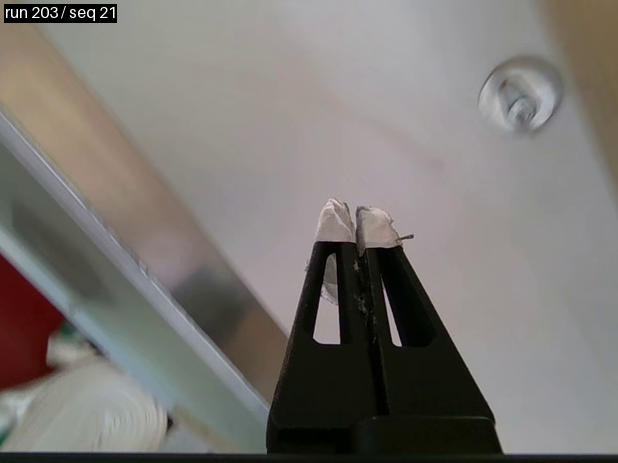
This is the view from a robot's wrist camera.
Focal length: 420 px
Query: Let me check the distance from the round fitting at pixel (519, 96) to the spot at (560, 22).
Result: About 53 mm
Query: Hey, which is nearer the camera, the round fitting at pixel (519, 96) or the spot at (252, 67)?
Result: The round fitting at pixel (519, 96)
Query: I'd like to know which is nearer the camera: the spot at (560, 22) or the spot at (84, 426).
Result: The spot at (560, 22)
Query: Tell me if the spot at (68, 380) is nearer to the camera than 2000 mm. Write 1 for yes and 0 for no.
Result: 1
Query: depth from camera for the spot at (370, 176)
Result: About 385 mm
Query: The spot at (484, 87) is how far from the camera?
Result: About 315 mm
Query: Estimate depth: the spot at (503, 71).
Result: About 304 mm
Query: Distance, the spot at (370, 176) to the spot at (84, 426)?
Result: About 566 mm
